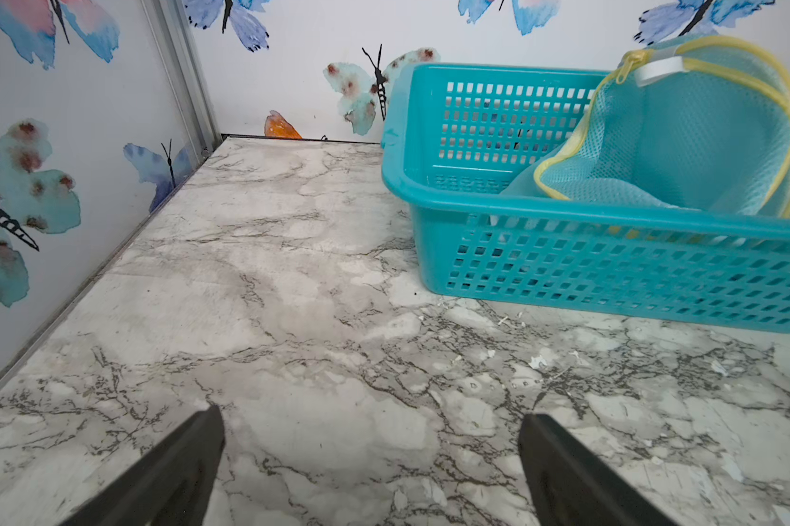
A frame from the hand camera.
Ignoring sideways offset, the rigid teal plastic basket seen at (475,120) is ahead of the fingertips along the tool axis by 32 centimeters.
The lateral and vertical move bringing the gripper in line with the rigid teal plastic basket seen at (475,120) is 12 centimeters to the right and 4 centimeters up.
